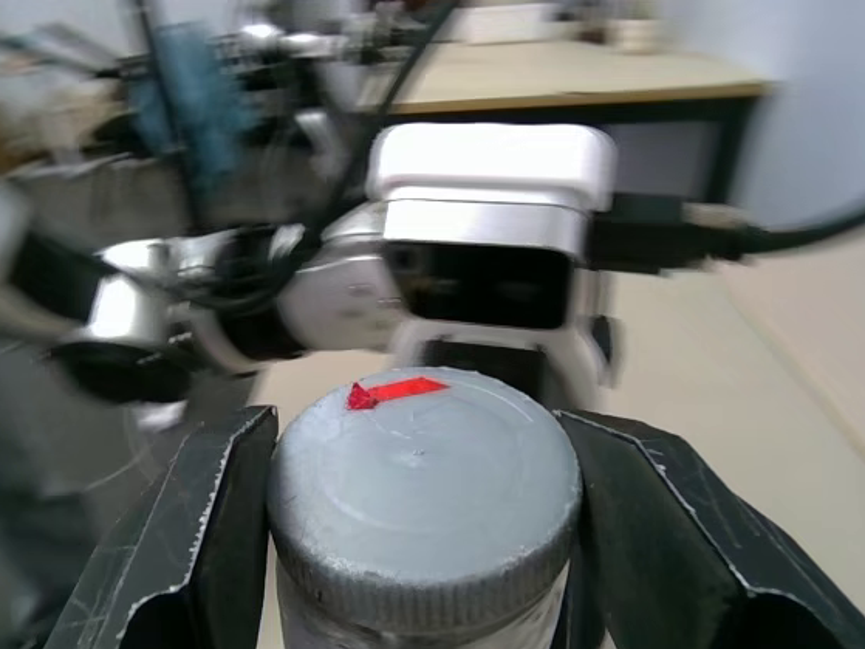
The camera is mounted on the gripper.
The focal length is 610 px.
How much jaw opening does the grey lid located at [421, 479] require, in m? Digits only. 0.042
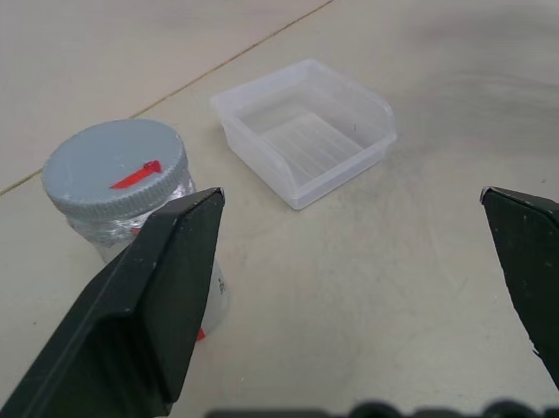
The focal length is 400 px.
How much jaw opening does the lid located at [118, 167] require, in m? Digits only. 0.047
